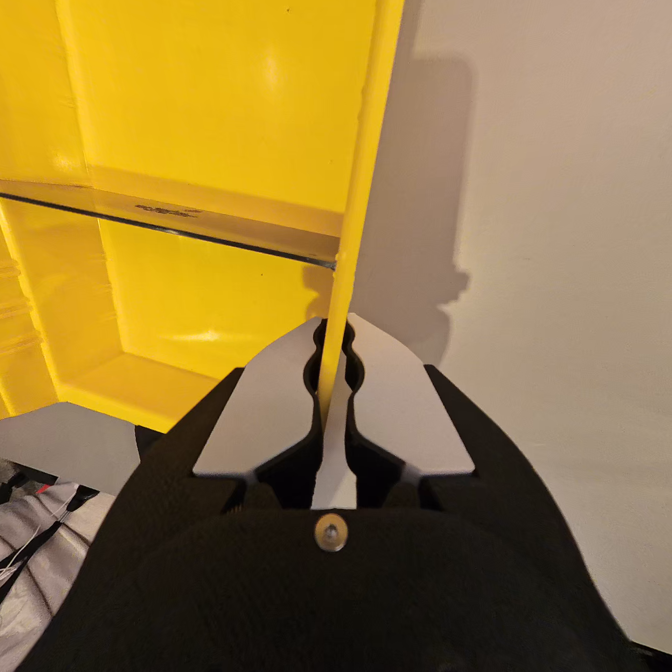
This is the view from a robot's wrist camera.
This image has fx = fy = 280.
Q: Q: distance between point 601,313 and point 12,621? I need it in mm.
A: Roughly 664 millimeters.
Q: Relative to point 423,51, how far back does point 4,244 sit? I need it in mm.
A: About 28 millimeters further away.
Q: camera to point 12,621 distance pls
I need it in mm.
A: Its depth is about 337 millimeters.
Q: Point 28,414 closer than point 527,395?
A: no
Q: Point 601,313 is it farther from camera than point 597,420?
A: no
